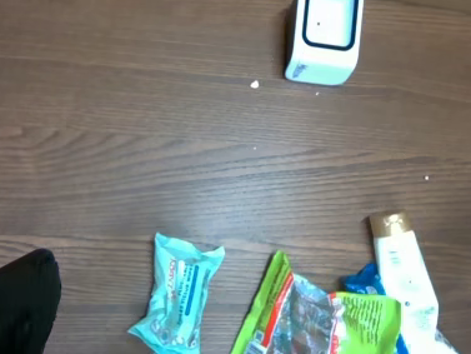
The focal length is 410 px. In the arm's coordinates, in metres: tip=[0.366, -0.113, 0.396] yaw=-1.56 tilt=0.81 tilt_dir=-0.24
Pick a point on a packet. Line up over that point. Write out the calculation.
Packet: at (168, 329)
Spot straight below the gripper: (179, 265)
Error right in the image ≈ -0.007 m
Error up in the image ≈ -0.062 m
Image right, in the arm's axes = (cos(yaw), sin(yaw)) = (cos(-1.56), sin(-1.56)) = (0.011, -1.000)
Image up, in the arm's axes = (-sin(yaw), cos(yaw)) = (1.000, 0.011)
Move = error right × image right + error up × image up = -0.007 × (0.011, -1.000) + (-0.062) × (1.000, 0.011) = (-0.062, 0.006) m
Target = tip + move = (0.366, -0.113) + (-0.062, 0.006) = (0.304, -0.107) m
Length of the move = √((-0.062)² + 0.006²) = 0.062 m
Lined up before moving (within 0.02 m)? 0.062 ≥ 0.02, so no
